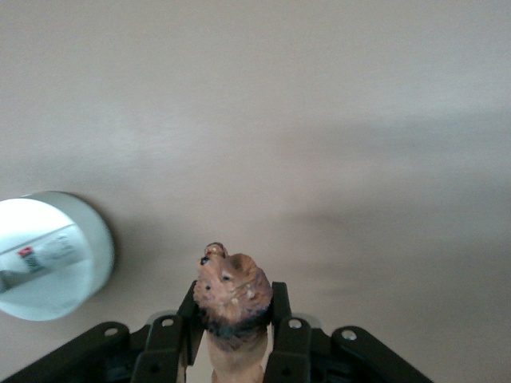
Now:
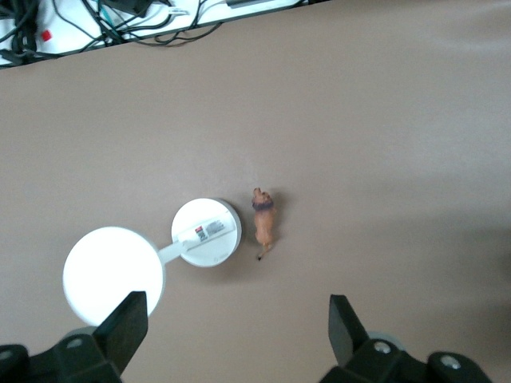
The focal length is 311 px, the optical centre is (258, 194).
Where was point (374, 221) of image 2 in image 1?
[344, 245]
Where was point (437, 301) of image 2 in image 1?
[433, 372]
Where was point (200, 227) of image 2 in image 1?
[28, 249]
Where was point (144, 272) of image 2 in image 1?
out of view
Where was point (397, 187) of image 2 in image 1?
[389, 187]
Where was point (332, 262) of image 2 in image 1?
hidden
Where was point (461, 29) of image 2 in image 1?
out of view
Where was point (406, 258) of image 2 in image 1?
[391, 306]
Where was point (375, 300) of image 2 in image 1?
hidden
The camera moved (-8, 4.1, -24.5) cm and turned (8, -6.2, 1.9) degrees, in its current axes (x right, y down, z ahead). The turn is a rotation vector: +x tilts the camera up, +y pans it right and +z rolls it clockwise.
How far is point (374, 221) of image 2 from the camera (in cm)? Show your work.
Match in image 1: (344, 245)
Lens distortion: small
With the camera's turn undone = (344, 245) rotated by (-8, 6.2, -1.9) degrees = (388, 290)
Parallax in y = 290 - 221 = 69 px
Pixels from centre = 290 - 194 = 96 px
Depth = (focal length · move down - pixels from centre · move ahead) / parallax = (311 · 4.1 - 96 · (-24.5)) / 69 = (1275.1 - (-2352)) / 69 = 3627.1 / 69 = 52.6 cm
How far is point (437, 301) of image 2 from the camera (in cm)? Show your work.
Match in image 1: (433, 372)
Lens distortion: small
With the camera's turn undone = (433, 372) rotated by (-8, 6.2, -1.9) degrees = (510, 445)
Parallax in y = 445 - 301 = 144 px
Pixels from centre = 445 - 194 = 251 px
Depth = (focal length · move down - pixels from centre · move ahead) / parallax = (311 · 4.1 - 251 · (-24.5)) / 144 = (1275.1 - (-6149.5)) / 144 = 7424.6 / 144 = 51.6 cm
